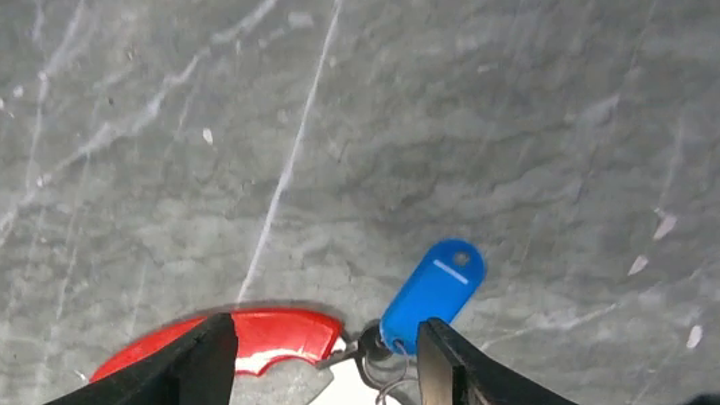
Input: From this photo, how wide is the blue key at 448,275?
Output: 2.2 centimetres
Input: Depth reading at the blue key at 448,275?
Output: 18.9 centimetres
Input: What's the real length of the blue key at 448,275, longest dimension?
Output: 4.9 centimetres
